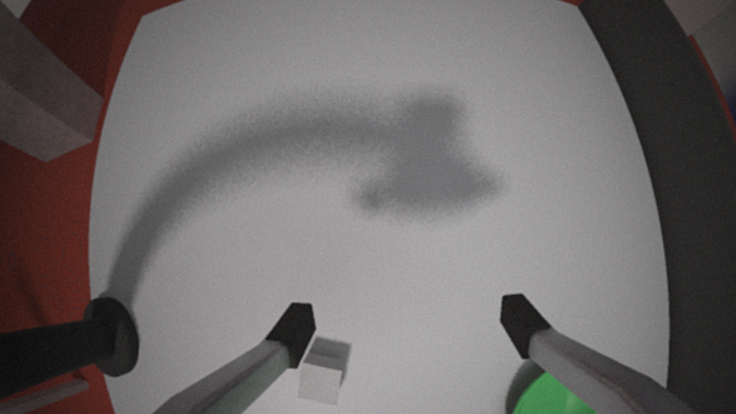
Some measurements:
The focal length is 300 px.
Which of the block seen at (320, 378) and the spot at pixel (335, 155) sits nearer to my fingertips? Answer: the block seen at (320, 378)
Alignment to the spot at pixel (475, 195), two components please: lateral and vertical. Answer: right 7.3 centimetres; up 2.7 centimetres
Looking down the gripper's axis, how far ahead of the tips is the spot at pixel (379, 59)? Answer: approx. 23.7 centimetres
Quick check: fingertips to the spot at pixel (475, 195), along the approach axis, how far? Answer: approx. 19.3 centimetres
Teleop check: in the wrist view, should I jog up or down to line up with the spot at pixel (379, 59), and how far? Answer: up 18.3 centimetres
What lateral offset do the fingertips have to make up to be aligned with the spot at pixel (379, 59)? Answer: left 2.8 centimetres
